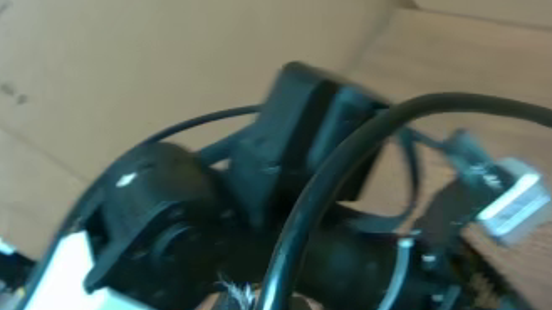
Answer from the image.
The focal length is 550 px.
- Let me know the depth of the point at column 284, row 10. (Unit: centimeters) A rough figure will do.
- About 92 cm from the camera.
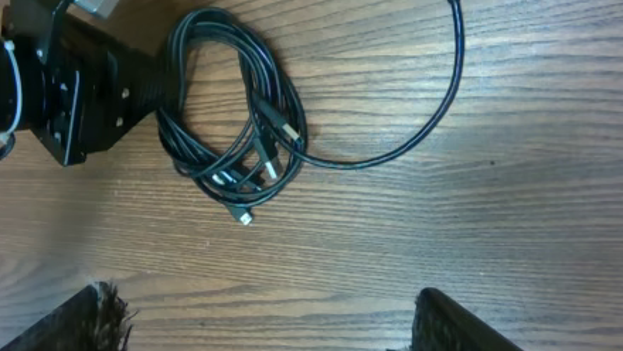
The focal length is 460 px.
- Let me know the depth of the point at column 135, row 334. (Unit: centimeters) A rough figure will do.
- About 40 cm from the camera.
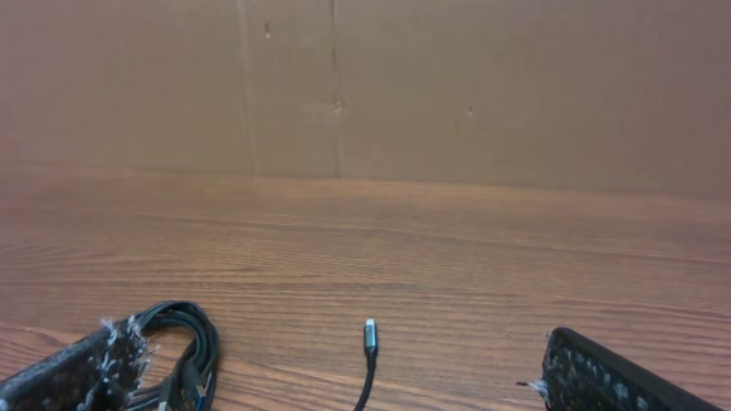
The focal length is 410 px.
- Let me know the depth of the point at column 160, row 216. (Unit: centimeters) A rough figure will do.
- About 55 cm from the camera.
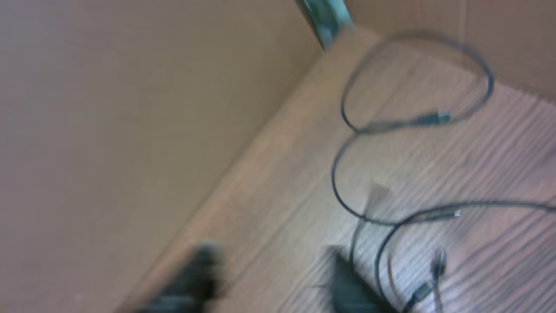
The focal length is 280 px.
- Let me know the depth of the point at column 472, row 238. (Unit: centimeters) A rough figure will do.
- About 35 cm from the camera.
